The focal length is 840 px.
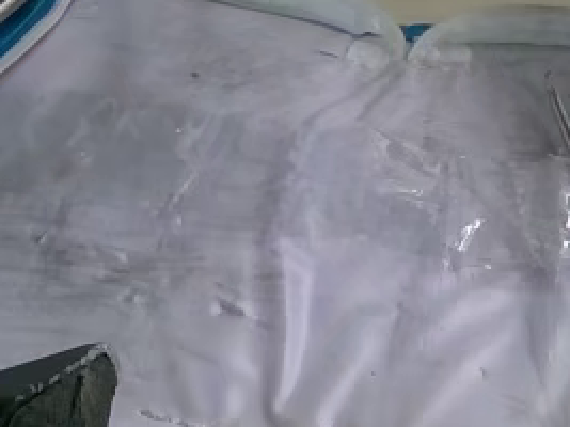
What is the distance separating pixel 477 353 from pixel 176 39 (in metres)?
0.11

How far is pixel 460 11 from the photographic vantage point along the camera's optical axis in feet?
0.76

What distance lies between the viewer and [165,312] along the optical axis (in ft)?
0.40

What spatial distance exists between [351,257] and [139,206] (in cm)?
3.7

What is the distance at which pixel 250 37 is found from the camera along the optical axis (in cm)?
19.8

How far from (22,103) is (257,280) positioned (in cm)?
7.2

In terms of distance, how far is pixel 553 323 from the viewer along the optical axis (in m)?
0.12

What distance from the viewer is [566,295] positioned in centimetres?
12.5

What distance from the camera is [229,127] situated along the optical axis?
0.16 meters

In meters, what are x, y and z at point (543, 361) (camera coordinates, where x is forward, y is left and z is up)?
(0.114, -0.036, -0.021)

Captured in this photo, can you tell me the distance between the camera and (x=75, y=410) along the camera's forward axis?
3.28 inches

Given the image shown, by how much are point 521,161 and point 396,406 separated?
0.07m

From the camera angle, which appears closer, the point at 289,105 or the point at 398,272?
the point at 398,272

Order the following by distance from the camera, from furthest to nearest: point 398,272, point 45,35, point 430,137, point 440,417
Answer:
point 45,35
point 430,137
point 398,272
point 440,417

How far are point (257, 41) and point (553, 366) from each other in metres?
0.11

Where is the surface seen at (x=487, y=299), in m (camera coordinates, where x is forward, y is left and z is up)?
(0.124, -0.030, -0.013)

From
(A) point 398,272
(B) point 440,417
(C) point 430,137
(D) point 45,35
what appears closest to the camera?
(B) point 440,417

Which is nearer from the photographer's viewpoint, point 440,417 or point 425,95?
point 440,417

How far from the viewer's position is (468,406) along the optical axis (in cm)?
10.7

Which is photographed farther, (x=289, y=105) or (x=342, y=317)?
(x=289, y=105)

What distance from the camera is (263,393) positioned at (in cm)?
10.9

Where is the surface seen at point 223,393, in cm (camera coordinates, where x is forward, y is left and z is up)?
(10.9, 0.8, -2.4)
